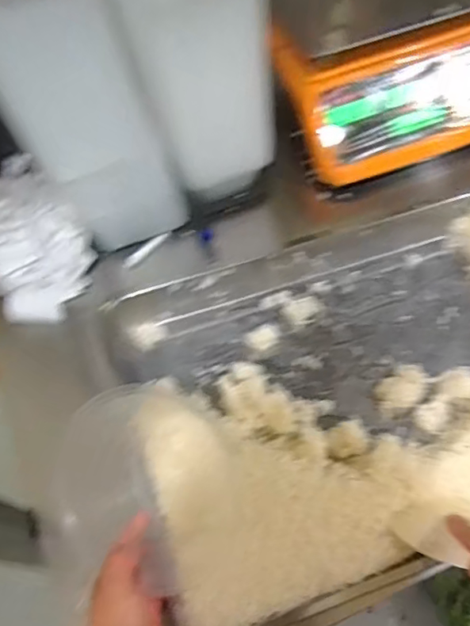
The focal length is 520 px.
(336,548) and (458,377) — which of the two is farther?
(458,377)

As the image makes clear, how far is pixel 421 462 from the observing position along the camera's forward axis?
47.6 centimetres

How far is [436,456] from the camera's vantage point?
1.573ft

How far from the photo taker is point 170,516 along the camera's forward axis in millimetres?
478

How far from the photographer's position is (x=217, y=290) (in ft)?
2.105

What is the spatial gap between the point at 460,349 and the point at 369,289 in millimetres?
133

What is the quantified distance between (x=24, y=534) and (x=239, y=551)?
8.98 inches

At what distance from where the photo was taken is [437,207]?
0.671 meters

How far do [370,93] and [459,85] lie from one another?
0.418ft

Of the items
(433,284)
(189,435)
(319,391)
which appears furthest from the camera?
(433,284)

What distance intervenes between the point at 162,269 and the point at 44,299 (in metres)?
0.147

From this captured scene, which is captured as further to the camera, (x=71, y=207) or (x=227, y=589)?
(x=71, y=207)

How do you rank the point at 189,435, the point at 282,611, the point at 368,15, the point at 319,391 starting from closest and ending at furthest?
the point at 282,611
the point at 189,435
the point at 319,391
the point at 368,15

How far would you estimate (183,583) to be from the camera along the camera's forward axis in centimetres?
44.1

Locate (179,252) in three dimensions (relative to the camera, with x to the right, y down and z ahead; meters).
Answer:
(-0.068, -0.073, 0.732)

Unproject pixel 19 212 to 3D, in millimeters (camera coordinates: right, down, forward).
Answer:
(-236, -103, 656)

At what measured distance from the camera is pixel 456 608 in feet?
3.122

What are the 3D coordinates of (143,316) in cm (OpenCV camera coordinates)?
(-10.2, 1.0, 62.7)

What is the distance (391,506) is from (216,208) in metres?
0.453

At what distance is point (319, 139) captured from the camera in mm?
707

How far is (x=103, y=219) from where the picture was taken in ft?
2.310

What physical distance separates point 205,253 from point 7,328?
0.261 metres

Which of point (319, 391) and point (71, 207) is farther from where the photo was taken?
point (71, 207)
